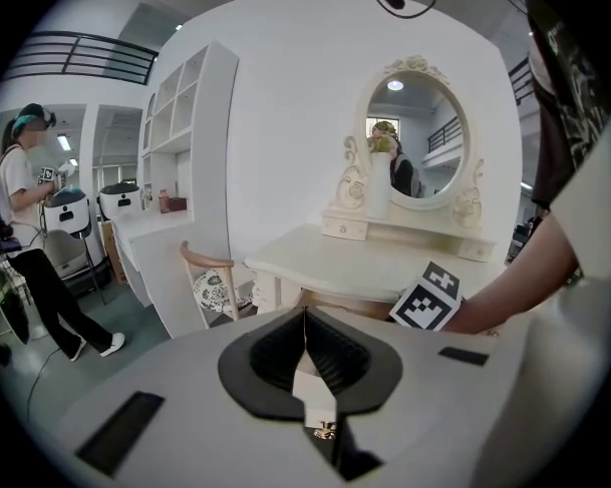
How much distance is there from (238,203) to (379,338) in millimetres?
982

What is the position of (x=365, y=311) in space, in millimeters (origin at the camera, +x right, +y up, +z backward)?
(169, -191, -394)

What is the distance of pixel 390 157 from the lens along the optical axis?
0.449 metres

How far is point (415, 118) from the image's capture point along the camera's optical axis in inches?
17.27

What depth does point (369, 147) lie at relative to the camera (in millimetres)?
479

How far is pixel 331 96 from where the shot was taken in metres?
0.506

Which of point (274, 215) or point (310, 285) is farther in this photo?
point (274, 215)

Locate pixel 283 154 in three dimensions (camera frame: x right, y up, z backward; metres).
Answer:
(-0.111, 0.448, -0.683)

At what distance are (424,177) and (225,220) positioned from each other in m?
1.144

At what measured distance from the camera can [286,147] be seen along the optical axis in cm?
66.5

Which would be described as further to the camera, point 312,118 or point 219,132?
point 219,132

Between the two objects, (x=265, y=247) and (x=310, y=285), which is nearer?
(x=310, y=285)

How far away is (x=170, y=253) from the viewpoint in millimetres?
614

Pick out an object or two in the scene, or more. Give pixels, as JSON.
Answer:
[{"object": "oval mirror", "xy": [415, 134]}]

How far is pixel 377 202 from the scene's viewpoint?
1.647 feet

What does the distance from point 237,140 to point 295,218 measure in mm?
610

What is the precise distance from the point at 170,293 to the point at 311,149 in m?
1.030

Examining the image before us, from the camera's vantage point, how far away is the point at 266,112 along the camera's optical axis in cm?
63.5
